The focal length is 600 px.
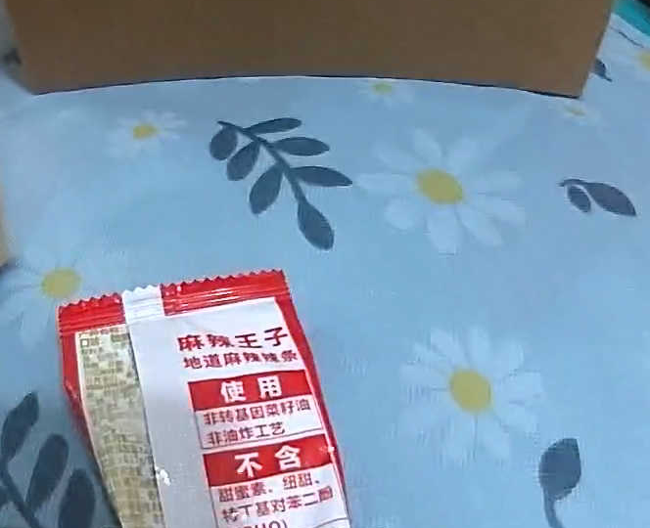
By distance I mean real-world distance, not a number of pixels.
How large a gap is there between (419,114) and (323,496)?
14.8cm

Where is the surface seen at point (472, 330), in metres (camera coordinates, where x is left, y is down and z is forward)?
(-0.039, 0.017, 0.157)

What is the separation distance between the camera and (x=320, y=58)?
222 millimetres

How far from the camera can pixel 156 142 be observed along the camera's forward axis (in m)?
0.20

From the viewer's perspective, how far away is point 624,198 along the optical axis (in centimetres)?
19.9

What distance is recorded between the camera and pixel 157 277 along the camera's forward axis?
16.1 centimetres

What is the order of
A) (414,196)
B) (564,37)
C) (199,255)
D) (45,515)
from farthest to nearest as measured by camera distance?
(564,37)
(414,196)
(199,255)
(45,515)

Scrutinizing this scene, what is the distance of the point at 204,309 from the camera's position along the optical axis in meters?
0.14

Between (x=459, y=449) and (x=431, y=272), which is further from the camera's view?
(x=431, y=272)

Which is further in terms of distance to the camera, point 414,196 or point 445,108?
point 445,108

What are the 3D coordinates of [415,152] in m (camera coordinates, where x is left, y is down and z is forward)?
(-0.031, -0.039, 0.203)

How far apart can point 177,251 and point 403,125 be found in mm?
95

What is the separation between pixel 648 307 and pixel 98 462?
161mm

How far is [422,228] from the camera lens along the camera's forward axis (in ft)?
0.59

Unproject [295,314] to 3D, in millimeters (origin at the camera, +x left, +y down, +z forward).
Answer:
(7, 12, 148)

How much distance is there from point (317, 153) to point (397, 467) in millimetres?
108

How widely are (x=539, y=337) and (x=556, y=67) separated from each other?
5.12 inches

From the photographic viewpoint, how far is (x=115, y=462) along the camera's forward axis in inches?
4.43

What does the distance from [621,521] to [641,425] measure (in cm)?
2.9

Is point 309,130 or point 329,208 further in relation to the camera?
point 309,130

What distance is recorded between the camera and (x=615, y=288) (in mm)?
171

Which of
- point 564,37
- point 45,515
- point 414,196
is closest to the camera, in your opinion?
point 45,515

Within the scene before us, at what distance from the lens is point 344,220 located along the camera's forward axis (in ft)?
0.59
